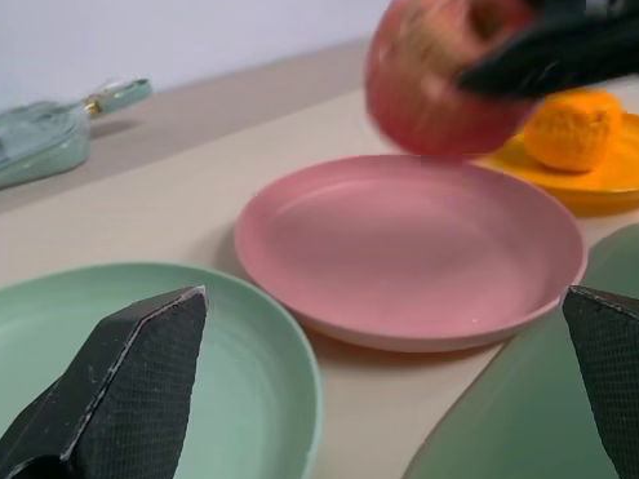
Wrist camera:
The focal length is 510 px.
Which lies at the greater depth: pixel x=243, y=340 or pixel x=638, y=38? Answer in a sentence. Comparing pixel x=243, y=340 with pixel x=638, y=38, the object at greater depth is pixel x=243, y=340.
What is the depth value of pixel x=293, y=349? No need to be exact. Answer in a sentence. Relative to the camera, pixel x=293, y=349 sits at a depth of 8 inches.
What's the depth of pixel x=278, y=421 in this frame? No need to be exact. Answer in a sentence. Pixel x=278, y=421 is at a depth of 8 inches.
Can you tell if pixel x=523, y=309 is closer to the camera than pixel x=384, y=422? Nope
Depth of pixel x=152, y=136 from the viewer? No need to be exact. Answer in a sentence. Along the camera's viewing axis, pixel x=152, y=136 is 19 inches out.
